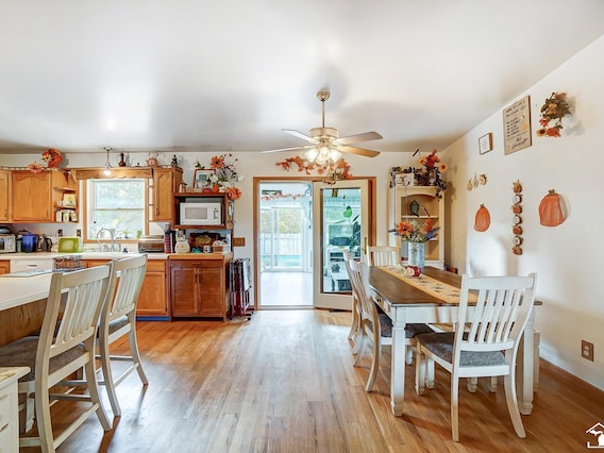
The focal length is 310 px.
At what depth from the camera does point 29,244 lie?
4440mm

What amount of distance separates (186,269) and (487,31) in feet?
12.4

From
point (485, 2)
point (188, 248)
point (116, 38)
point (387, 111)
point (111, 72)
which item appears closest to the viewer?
point (485, 2)

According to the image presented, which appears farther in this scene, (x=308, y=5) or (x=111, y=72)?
(x=111, y=72)

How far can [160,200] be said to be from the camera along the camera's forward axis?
4.29 metres

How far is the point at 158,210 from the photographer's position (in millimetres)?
4287

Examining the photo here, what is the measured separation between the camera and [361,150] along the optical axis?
282cm

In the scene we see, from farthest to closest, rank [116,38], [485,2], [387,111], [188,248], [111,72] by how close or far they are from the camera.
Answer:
[188,248] > [387,111] > [111,72] > [116,38] > [485,2]

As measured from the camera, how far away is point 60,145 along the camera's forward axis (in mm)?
4272

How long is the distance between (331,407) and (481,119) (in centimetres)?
324

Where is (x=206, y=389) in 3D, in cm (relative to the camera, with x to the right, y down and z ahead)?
(-70, 121, 232)

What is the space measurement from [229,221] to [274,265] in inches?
179

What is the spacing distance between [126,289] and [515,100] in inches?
144

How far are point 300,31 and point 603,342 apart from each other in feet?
9.23

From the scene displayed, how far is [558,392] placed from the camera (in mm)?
2151

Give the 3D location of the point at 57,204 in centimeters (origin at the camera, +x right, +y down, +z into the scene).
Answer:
(-334, -30, 436)

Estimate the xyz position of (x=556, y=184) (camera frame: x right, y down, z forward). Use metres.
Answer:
(2.02, -0.33, 2.41)

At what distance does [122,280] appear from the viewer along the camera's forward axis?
6.96 feet

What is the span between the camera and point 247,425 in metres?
1.90

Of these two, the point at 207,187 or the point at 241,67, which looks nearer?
the point at 241,67

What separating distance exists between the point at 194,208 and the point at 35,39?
8.12 feet

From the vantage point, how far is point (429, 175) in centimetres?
420

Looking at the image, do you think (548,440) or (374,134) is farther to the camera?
(374,134)
